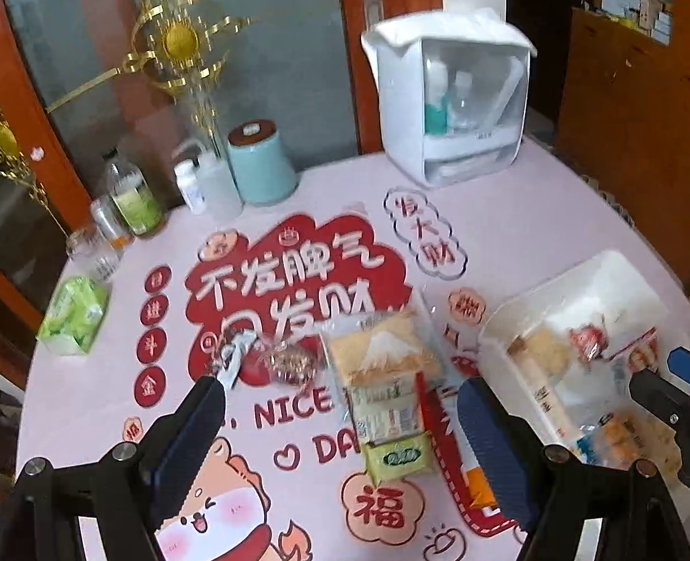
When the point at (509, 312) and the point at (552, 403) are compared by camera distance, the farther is the point at (509, 312).
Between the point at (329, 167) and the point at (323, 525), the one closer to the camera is the point at (323, 525).
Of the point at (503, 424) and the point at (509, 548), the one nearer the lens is the point at (503, 424).
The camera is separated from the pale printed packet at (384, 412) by 330 millimeters.
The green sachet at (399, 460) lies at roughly 308 millimeters from the camera.
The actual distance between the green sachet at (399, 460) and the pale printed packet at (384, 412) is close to 52 millimeters.
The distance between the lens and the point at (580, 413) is 314 millimeters.
